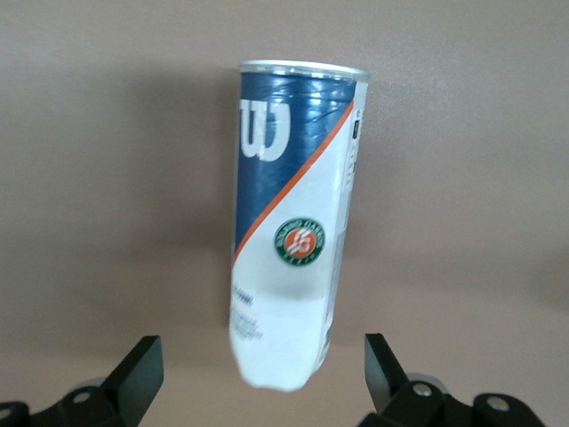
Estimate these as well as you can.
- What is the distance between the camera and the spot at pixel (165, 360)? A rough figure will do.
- 0.31 m
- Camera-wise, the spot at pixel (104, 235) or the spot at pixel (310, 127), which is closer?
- The spot at pixel (310, 127)
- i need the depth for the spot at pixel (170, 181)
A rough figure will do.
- 0.26 m
